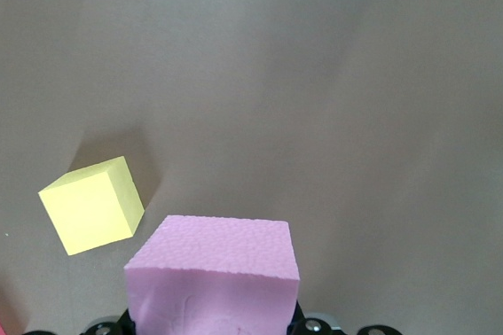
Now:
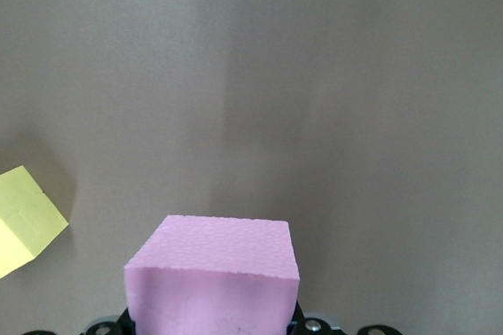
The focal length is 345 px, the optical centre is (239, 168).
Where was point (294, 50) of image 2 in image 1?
[358, 121]
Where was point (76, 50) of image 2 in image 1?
[196, 79]
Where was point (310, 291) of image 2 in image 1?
[316, 306]
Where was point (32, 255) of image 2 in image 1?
[131, 233]
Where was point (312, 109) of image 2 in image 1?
[359, 167]
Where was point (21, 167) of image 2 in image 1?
[122, 157]
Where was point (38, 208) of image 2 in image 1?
[131, 194]
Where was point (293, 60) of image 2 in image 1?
[356, 128]
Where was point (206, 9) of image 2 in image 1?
[304, 74]
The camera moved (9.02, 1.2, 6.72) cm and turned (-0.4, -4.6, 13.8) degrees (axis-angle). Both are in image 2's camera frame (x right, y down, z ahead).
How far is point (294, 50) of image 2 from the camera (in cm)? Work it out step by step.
Same point in image 1: (358, 121)
Lens distortion: small
With the camera's turn undone = (358, 121) rotated by (0.4, 4.6, -13.8) degrees = (374, 86)
Shift in x = 374 - 294 = 80 px
Pixels from centre = 374 - 239 = 135 px
Depth = (focal length · move right - pixels from centre · move ahead) / shift = (345 · 9.02 - 135 · 6.72) / 80 = (3111.9 - 907.2) / 80 = 2204.7 / 80 = 27.6 cm
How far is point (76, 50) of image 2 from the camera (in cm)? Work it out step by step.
Same point in image 1: (196, 79)
Lens distortion: small
With the camera's turn undone = (196, 79) rotated by (0.4, 4.6, -13.8) degrees = (204, 87)
Shift in x = 204 - 76 = 128 px
Pixels from centre = 204 - 239 = -35 px
Depth = (focal length · move right - pixels from centre · move ahead) / shift = (345 · 9.02 - (-35) · 6.72) / 128 = (3111.9 - (-235.2)) / 128 = 3347.1 / 128 = 26.1 cm
